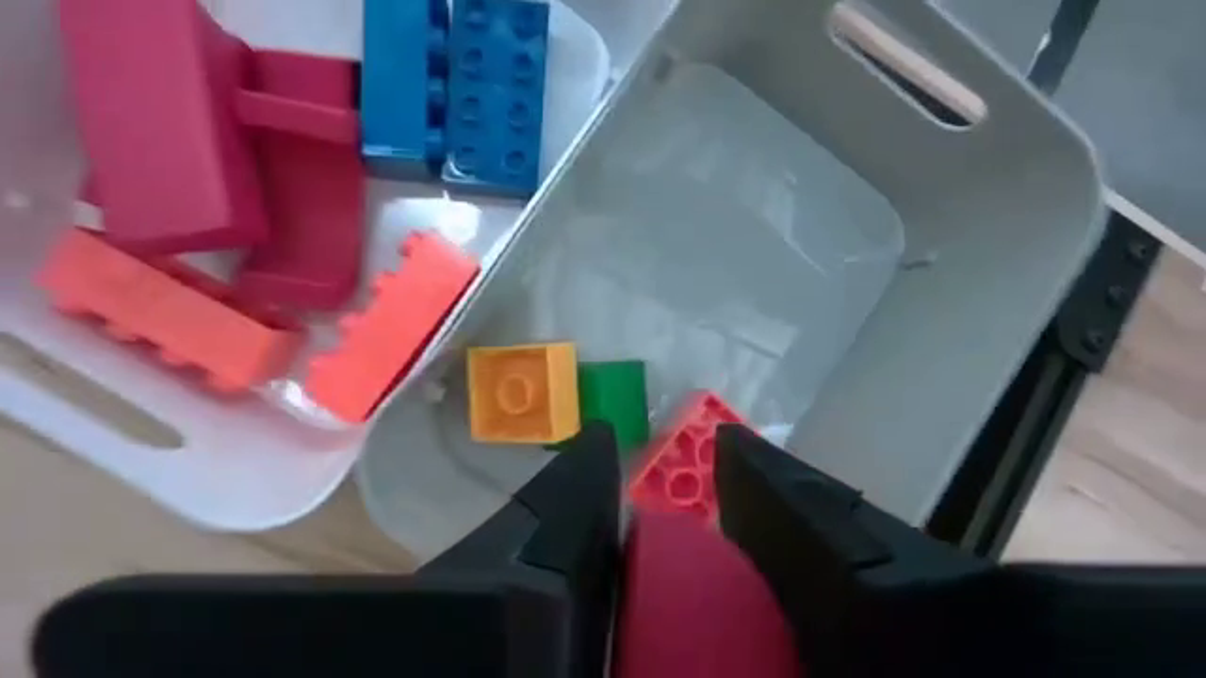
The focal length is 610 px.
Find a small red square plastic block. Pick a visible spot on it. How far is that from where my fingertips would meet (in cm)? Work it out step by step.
Where the fingertips would meet: pixel (670, 446), depth ≈ 10.9 cm
Small red square plastic block: pixel (362, 368), depth ≈ 18.6 cm
Forward = object depth - fingertip depth = 18.6 - 10.9 = 7.7 cm
Right of the fingertips ≈ -8.6 cm
Down from the fingertips ≈ -1.1 cm
Distance = √(forward² + right² + down²) = √(7.7² + (-8.6)² + (-1.1)²) = 11.6 cm
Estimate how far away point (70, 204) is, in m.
0.196
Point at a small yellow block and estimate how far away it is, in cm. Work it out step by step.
Position in the image: (521, 375)
Edge pixels: (470, 398), (578, 391)
Size in the image = √((578 - 470)² + (398 - 391)²) = 108 px
True size ≈ 3.7 cm
Depth = focal length × true size / size in the image = 610 × 3.7 / 108 = 20.9 cm
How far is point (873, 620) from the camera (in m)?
0.054
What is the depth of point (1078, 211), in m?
0.180
